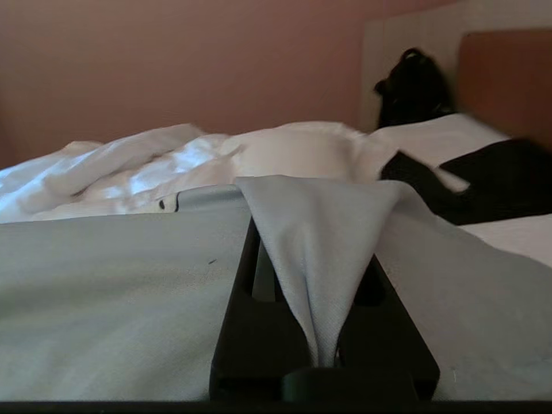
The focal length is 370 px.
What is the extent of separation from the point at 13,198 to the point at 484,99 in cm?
166.6

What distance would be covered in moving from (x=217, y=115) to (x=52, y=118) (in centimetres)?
114.9

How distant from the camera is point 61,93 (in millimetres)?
2426

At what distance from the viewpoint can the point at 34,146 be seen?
8.578 ft

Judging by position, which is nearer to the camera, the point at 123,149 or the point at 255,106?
the point at 123,149

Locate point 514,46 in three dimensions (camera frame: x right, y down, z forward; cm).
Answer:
(69.3, -46.8, 107.3)

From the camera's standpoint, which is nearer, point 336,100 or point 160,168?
point 160,168

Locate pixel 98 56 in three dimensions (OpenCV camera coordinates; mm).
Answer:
(-1117, -948, 2307)

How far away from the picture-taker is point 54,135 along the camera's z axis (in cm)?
256.5

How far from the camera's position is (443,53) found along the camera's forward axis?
71.23 inches

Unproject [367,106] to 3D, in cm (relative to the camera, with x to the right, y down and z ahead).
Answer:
(56.7, -63.0, 231.6)

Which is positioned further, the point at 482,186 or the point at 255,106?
the point at 255,106

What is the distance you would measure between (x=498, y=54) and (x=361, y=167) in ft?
1.824

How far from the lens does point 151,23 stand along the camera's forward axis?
2.206 m

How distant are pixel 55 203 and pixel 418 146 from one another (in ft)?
4.205

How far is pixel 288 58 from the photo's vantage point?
2246 millimetres

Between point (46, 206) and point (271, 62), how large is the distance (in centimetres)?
153.6

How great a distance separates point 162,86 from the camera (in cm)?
236.9

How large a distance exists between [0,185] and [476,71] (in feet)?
5.885

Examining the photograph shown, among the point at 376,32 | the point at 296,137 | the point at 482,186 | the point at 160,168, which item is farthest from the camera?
the point at 376,32

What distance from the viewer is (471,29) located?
1.473 m

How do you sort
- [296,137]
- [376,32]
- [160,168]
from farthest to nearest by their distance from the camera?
[376,32] > [160,168] > [296,137]

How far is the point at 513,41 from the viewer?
1078 mm
